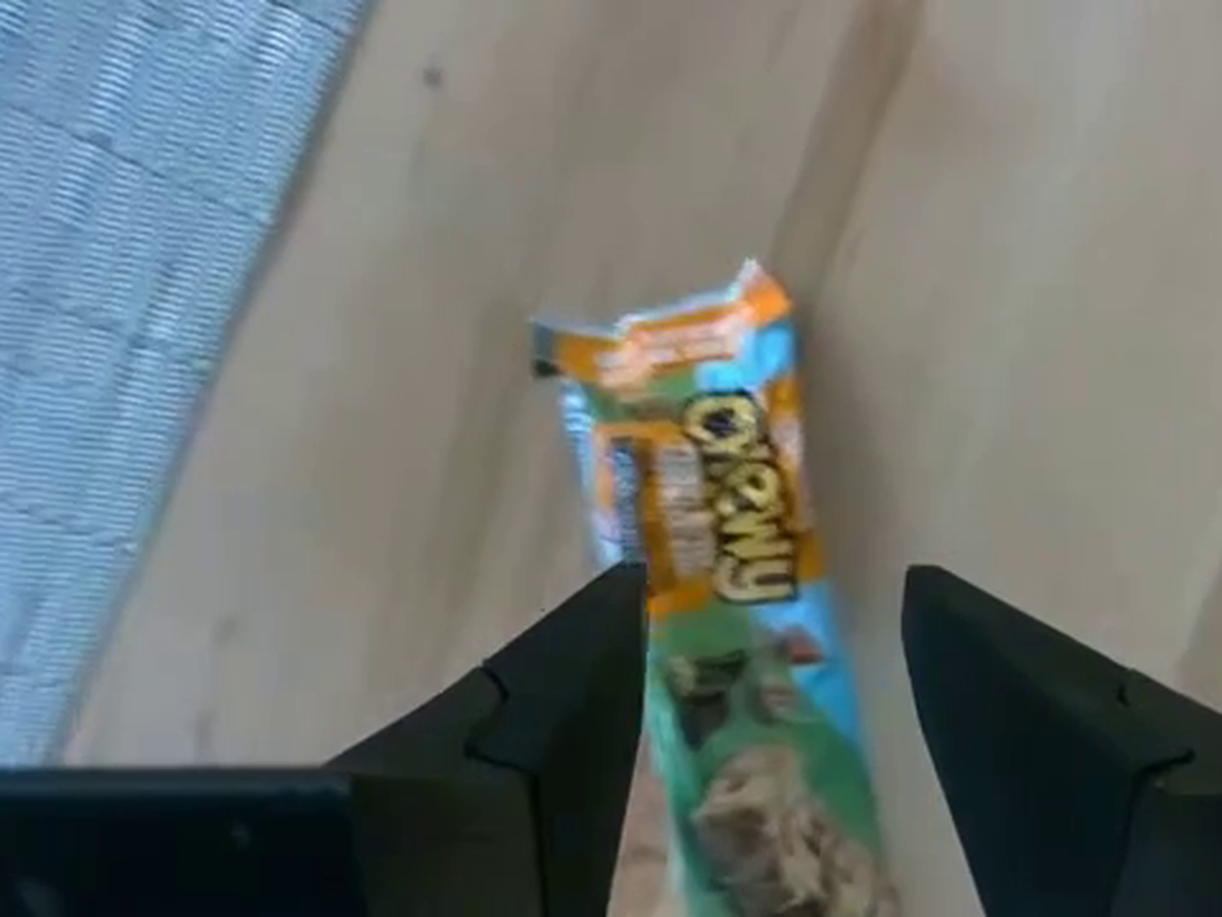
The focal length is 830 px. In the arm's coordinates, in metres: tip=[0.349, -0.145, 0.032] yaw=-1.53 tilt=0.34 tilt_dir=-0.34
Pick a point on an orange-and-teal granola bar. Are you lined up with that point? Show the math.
Orange-and-teal granola bar: pixel (709, 485)
Going straight down, the gripper lands at: (774, 594)
Offset right in the picture ≈ -0.009 m
Offset up in the picture ≈ 0.016 m
Picture right, in the arm's axes = (cos(yaw), sin(yaw)) = (cos(-1.53), sin(-1.53)) = (0.041, -0.999)
Picture up, in the arm's axes = (-sin(yaw), cos(yaw)) = (0.999, 0.041)
Move = offset right × picture right + offset up × picture up = -0.009 × (0.041, -0.999) + 0.016 × (0.999, 0.041) = (0.016, 0.010) m
Target = tip + move = (0.349, -0.145) + (0.016, 0.010) = (0.365, -0.135) m
Length of the move = √(0.016² + 0.010²) = 0.019 m
Lined up (within 0.02 m)? 0.019 < 0.02, so yes
